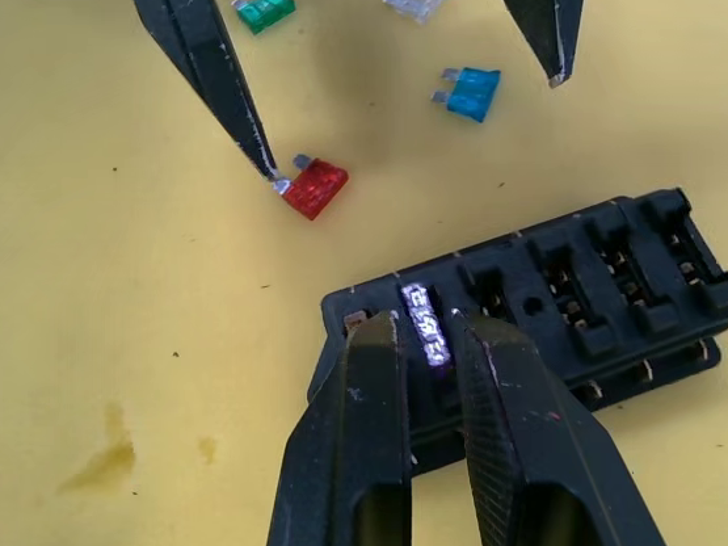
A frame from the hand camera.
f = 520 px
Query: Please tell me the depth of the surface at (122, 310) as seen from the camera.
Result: Looks like 15.0 centimetres.
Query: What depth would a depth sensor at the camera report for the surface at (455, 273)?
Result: Its depth is about 12.2 centimetres.
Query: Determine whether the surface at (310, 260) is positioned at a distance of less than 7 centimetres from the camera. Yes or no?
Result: No
